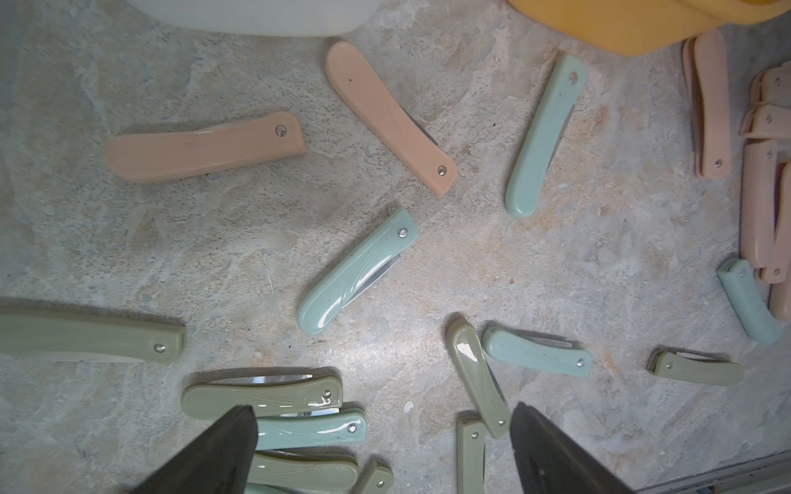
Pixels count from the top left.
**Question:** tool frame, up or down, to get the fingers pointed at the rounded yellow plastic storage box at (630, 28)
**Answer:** up

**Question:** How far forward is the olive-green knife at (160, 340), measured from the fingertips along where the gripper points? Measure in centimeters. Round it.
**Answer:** 6 cm

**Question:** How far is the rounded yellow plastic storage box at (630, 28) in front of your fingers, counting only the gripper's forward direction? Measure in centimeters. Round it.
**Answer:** 13 cm

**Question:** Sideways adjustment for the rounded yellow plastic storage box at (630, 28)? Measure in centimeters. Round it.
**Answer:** 14 cm right

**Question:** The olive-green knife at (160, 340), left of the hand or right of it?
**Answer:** left

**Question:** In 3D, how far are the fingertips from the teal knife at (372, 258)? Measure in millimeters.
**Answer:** 94 mm

